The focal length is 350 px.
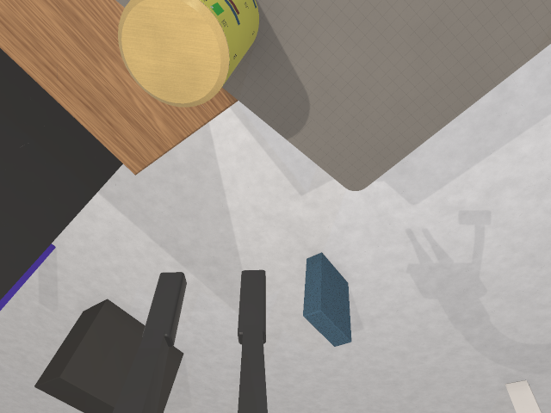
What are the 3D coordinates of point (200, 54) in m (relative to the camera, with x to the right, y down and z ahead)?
(-0.043, -0.087, 0.202)

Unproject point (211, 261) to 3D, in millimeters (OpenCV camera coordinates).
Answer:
(-296, 256, 1636)

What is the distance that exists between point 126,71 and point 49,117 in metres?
0.369

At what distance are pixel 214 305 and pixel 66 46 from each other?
1642mm

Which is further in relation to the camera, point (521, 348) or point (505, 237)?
point (521, 348)

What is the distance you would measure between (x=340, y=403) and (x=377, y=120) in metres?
2.436

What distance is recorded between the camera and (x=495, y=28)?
11.11 inches

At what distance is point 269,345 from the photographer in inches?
78.74

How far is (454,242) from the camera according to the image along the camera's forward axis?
1.400m

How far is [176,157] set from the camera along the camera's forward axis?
131.3 cm

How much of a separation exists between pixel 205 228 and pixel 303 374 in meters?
1.221

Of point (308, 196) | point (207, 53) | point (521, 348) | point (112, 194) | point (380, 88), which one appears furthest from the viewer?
point (521, 348)

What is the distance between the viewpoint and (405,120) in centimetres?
33.6

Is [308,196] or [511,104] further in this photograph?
[308,196]

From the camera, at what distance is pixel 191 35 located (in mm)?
196

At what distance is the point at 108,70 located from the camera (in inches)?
13.47

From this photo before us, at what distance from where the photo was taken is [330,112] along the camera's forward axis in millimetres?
340

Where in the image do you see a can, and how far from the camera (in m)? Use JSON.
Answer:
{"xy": [185, 46], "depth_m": 0.200}
